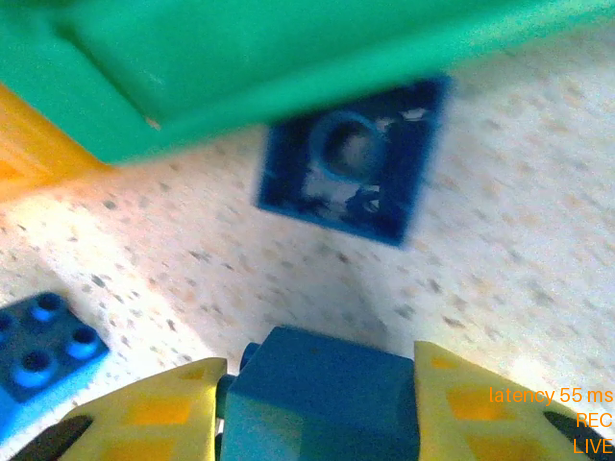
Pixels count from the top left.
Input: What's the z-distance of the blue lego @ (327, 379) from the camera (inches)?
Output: approximately 3 inches
